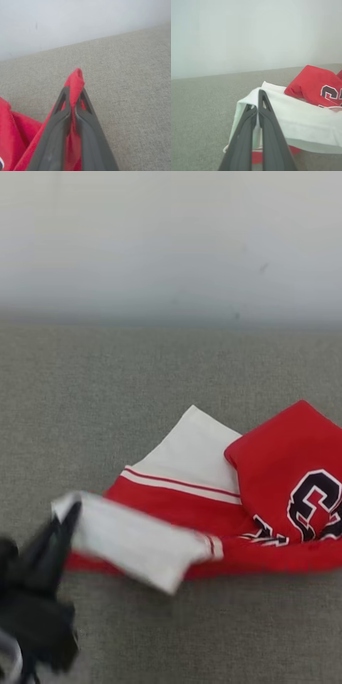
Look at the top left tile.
Prompt: Measured from the camera, is the surface at 65,61 farther than the surface at 99,103? Yes or no?
Response: Yes.

Prompt: Please give distance of the surface at 127,112 from the surface at 156,93. [centimetres]
Response: 4.6cm.

Prompt: How far from the camera would you say the surface at 156,93 is, in centimetres?
Response: 19.7cm.

Prompt: From where this photo was taken, how far away is the surface at 44,109, in centimetres?
Response: 21.1cm.

Prompt: From this vantage point, how far off is the surface at 106,59, in centimetres?
Response: 26.6cm.

Prompt: I want to know how far the surface at 127,112 is from the camera. [centimetres]
Response: 18.6cm.

